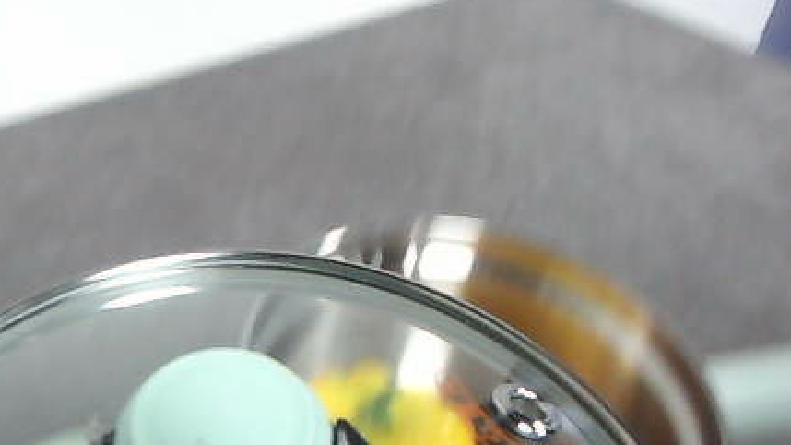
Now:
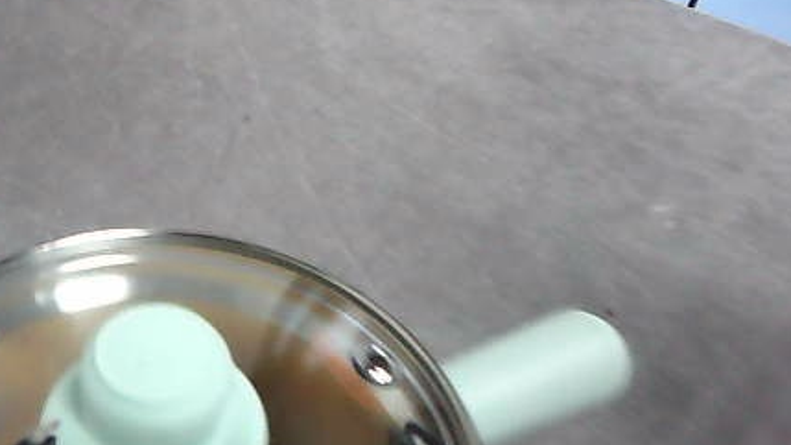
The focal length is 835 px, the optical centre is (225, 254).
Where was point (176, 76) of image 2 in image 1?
[468, 146]
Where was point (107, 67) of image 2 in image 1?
[410, 131]
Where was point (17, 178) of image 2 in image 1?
[328, 202]
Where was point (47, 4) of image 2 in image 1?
[363, 76]
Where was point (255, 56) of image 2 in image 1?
[542, 140]
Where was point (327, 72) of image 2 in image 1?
[609, 163]
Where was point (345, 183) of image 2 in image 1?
[616, 255]
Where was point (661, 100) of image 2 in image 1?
out of view
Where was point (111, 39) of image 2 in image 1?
[415, 110]
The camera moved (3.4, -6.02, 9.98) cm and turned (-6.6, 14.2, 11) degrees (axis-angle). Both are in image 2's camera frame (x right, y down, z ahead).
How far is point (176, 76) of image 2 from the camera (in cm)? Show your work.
Match in image 1: (468, 146)
Lens distortion: small
Corrected for the turn = (468, 146) rotated by (6.6, -14.2, -11) degrees = (225, 28)
Shift in x = 225 − 176 = 49 px
Pixels from centre = 225 − 225 = 0 px
Depth = (focal length × move right − pixels from centre × move ahead) / shift = (835 × 3.4 − 0 × 9.98) / 49 = (2839 − 0) / 49 = 2839 / 49 = 57.9 cm
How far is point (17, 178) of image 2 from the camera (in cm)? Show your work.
Match in image 1: (328, 202)
Lens distortion: small
Corrected for the turn = (328, 202) rotated by (6.6, -14.2, -11) degrees = (100, 105)
Shift in x = 100 − 17 = 83 px
Pixels from centre = 100 − 225 = -125 px
Depth = (focal length × move right − pixels from centre × move ahead) / shift = (835 × 3.4 − (-125) × 9.98) / 83 = (2839 − (-1247.5)) / 83 = 4086.5 / 83 = 49.2 cm
